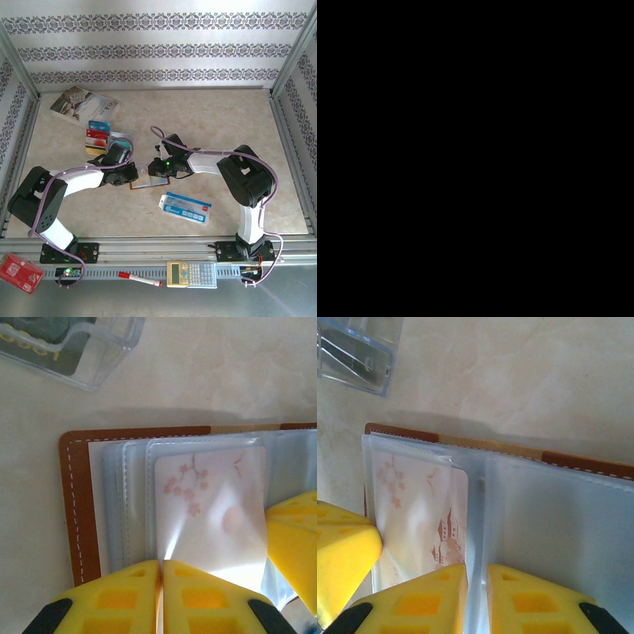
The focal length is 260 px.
Operator: The white credit card near (215, 509) closer than 6cm to the fingertips?
Robot: yes
